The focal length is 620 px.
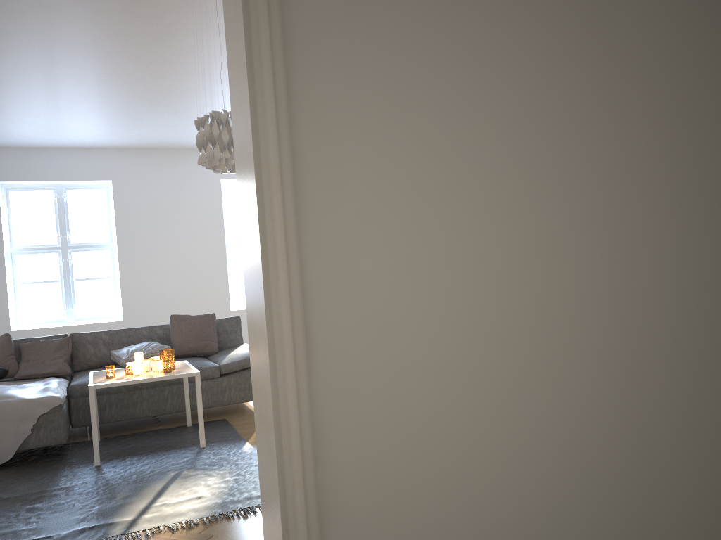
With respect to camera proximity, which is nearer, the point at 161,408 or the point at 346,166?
the point at 346,166

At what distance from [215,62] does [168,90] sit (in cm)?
83

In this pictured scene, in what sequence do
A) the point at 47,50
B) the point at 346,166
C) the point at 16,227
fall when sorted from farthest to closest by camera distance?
the point at 16,227 → the point at 47,50 → the point at 346,166

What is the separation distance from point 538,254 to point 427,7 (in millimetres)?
511

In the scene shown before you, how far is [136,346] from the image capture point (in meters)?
5.21

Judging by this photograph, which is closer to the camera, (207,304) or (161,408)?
(161,408)

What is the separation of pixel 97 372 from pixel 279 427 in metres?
3.87

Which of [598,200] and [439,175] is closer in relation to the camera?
[439,175]

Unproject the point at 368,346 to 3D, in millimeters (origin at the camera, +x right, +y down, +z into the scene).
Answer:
(14, 116, 1087)

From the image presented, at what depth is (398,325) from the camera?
3.64 ft

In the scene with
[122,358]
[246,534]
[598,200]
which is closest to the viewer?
[598,200]

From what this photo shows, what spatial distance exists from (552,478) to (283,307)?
25.6 inches

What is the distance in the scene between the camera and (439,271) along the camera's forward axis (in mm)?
1142

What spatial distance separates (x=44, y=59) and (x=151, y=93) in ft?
3.59

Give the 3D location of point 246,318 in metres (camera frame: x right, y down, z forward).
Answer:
(-1.50, 0.51, 8.18)

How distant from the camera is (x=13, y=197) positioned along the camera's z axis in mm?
7378

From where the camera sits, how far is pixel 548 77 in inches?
49.0

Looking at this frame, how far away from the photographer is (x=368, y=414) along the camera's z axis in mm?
1084

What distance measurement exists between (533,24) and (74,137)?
265 inches

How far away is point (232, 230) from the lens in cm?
837

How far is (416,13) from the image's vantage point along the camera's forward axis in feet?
3.71

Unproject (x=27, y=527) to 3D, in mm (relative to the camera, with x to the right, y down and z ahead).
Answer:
(-1556, 1161, 2920)

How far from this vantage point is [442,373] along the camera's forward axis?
1.14 metres
